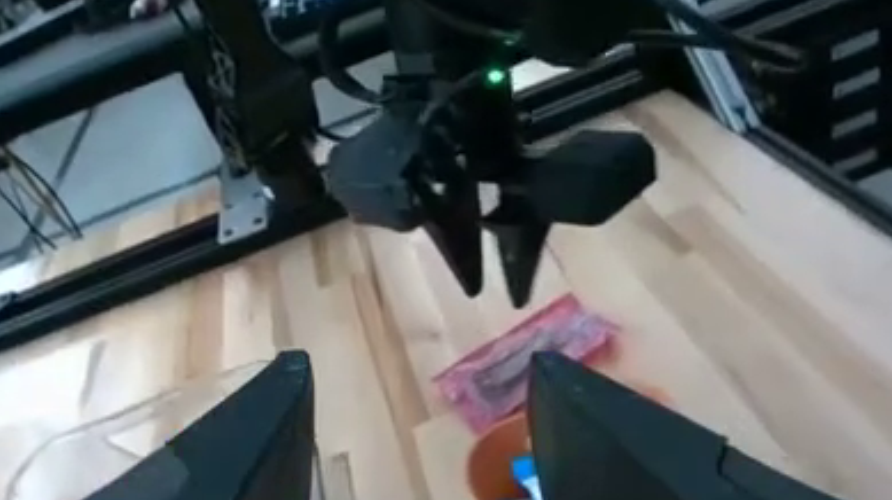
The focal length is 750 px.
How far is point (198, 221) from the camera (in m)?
0.761
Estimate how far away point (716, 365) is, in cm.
42.4
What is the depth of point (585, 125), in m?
0.682
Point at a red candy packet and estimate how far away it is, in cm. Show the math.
Position in the image: (482, 384)
Opposite edges: (454, 407), (593, 314)
Size in pixels = sqrt((593 - 454)^2 + (407 - 314)^2) = 167 px
True size: about 10.9 cm
Depth = focal length * true size / size in pixels = 750 * 10.9 / 167 = 49.0 cm
